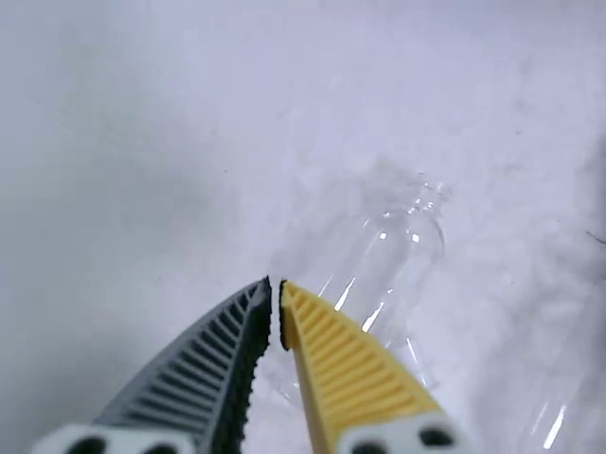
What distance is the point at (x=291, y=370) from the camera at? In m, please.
Approximately 0.210 meters.
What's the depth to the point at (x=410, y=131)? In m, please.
Approximately 0.225 meters.
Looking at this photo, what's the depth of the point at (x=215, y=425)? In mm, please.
Approximately 80 millimeters.
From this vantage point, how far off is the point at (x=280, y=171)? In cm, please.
Approximately 22.8 centimeters.
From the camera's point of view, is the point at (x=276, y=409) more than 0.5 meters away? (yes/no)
No.
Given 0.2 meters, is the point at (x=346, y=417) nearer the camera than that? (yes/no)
Yes.
